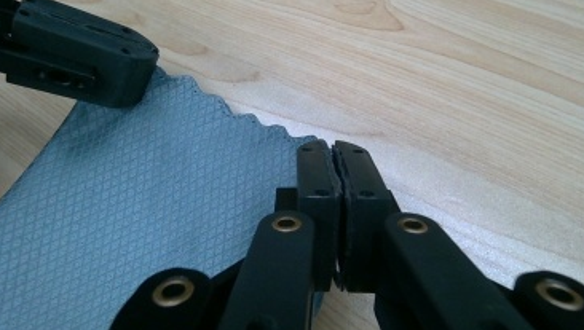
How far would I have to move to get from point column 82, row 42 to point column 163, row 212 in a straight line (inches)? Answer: Roughly 2.3 inches in a straight line.
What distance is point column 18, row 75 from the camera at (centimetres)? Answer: Roughly 10.1 centimetres from the viewpoint.
